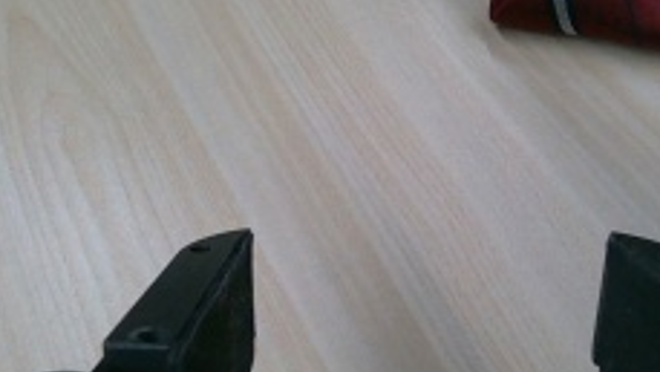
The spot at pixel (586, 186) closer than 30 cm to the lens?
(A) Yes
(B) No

(A)

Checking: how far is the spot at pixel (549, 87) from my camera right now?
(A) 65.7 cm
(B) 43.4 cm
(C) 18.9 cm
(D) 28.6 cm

(C)

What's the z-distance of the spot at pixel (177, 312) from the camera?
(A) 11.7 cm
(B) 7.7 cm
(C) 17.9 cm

(B)

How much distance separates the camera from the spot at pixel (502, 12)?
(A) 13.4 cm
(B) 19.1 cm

(B)

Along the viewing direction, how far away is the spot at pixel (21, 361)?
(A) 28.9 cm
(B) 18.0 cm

(B)

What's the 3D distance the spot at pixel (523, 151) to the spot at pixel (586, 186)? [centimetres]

2.1 cm

